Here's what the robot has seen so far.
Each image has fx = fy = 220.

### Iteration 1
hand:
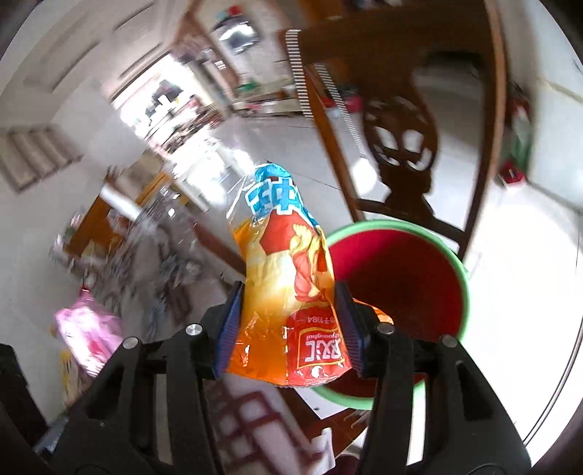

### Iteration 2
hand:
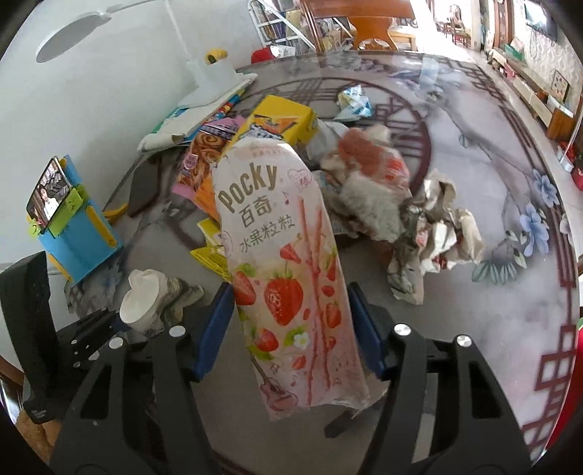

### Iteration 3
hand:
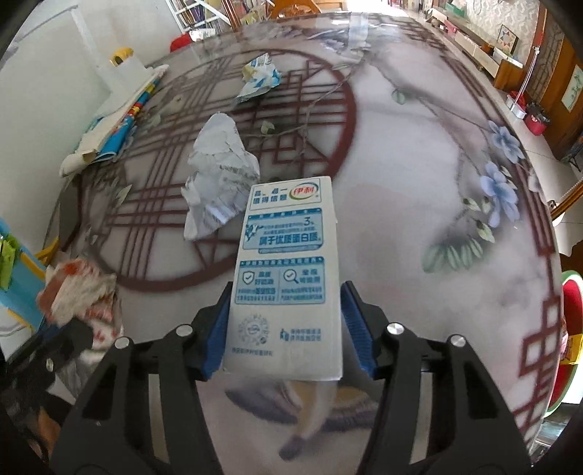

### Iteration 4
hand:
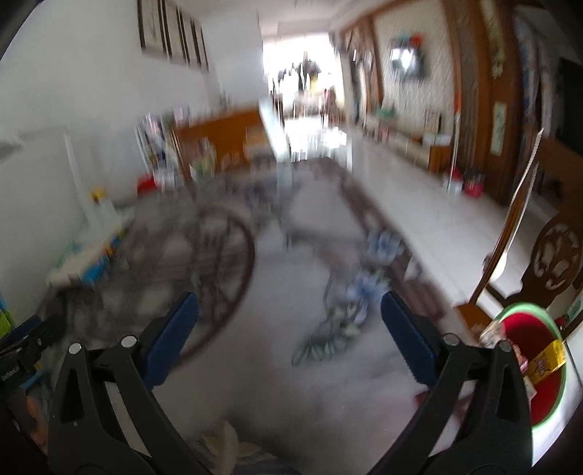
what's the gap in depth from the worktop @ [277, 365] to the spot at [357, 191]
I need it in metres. 0.264 m
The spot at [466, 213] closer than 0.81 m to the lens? No
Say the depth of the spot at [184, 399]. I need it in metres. 0.166 m
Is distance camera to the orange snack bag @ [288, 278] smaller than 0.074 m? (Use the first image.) No
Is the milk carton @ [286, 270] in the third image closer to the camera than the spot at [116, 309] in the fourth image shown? Yes
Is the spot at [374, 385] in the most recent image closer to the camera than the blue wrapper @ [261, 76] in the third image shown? Yes
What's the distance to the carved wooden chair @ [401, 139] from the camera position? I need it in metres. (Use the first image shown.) 0.359 m
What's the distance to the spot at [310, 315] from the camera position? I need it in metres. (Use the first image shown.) 0.107 m
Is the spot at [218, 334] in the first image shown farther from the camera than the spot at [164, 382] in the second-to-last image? Yes
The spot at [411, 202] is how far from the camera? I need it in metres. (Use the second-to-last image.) 0.156 m
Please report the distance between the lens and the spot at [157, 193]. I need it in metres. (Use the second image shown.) 0.342 m
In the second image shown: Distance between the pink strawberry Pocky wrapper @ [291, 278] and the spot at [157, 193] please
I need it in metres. 0.346 m
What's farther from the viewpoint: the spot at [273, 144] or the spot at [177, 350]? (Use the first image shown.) The spot at [273, 144]
